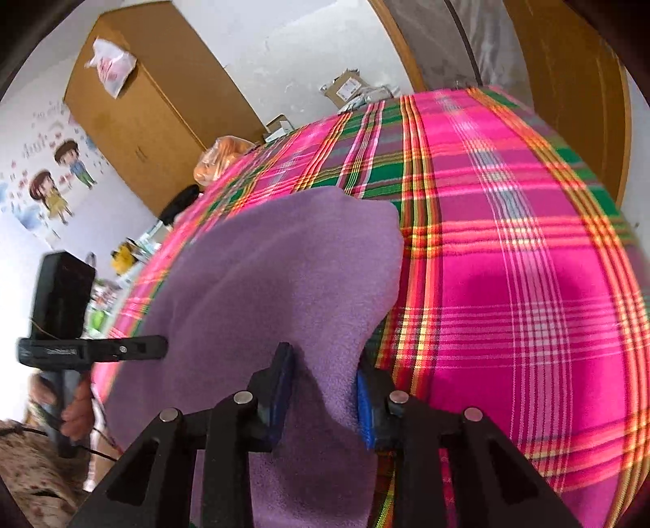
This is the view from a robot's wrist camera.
sensor-to-point at (261, 134) distance ... 1336 millimeters
range to the point at (367, 181) ... 231 millimeters
measured depth of the point at (167, 257) ... 416 millimeters
the point at (367, 359) depth estimate ... 98 millimeters
